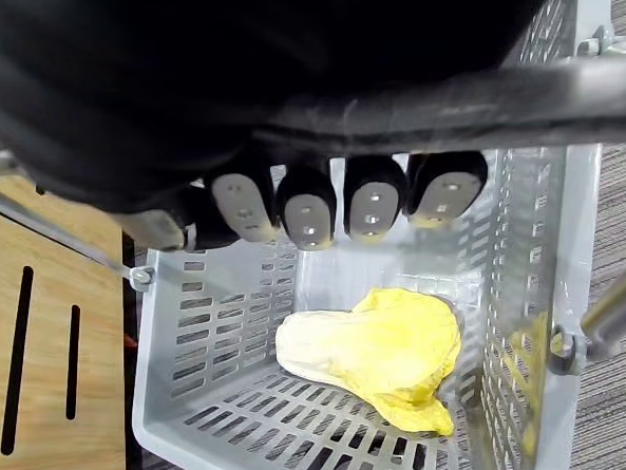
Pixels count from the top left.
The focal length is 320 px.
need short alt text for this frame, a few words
Robot hand above leafy vegetable in basket

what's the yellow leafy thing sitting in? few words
a grey plastic basket

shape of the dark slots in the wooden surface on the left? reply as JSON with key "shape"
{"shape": "long and narrow"}

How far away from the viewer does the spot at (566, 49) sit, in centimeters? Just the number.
16

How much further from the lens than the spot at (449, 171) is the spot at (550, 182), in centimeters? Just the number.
9

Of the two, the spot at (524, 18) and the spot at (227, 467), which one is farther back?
spot at (227, 467)

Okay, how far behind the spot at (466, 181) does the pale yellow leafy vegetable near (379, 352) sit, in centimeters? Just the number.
23

